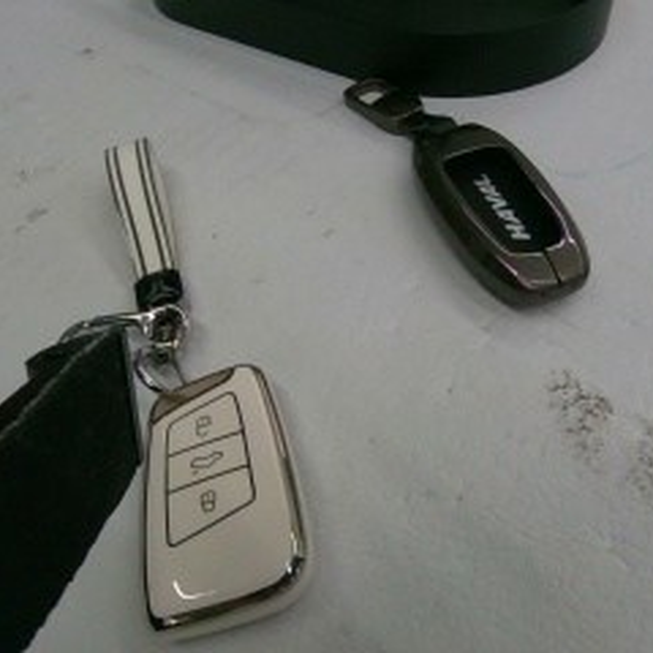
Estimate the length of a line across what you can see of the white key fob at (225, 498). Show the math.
True size ~ 3.7 cm
Edge pixels: (144, 517), (295, 483)
Apparent size = sqrt((295 - 144)**2 + (517 - 483)**2) = 155 px
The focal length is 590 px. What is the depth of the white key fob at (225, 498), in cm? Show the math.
Depth = focal length * true size / apparent size = 590 * 3.7 / 155 = 14.1 cm
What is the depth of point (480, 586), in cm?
14.2
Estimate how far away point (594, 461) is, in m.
0.159
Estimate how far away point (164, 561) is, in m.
0.135
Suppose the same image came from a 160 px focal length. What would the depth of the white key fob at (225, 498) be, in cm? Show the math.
Depth = focal length * true size / apparent size = 160 * 3.7 / 155 = 3.8 cm
